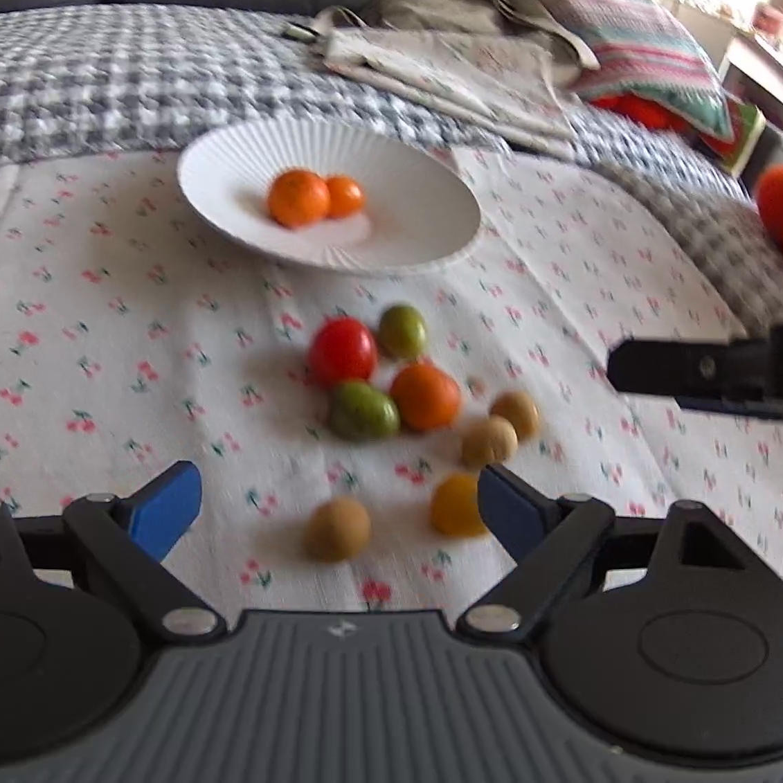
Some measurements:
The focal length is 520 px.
Q1. Please report the distance between the lens and the shiny red tomato. Roughly is fine.
A1. 25 centimeters

Q2. Please report the distance between the lens and the white ribbed bowl. Roughly is fine.
A2. 37 centimeters

Q3. Please report the distance between the lens and the striped pillow. Roughly is fine.
A3. 59 centimeters

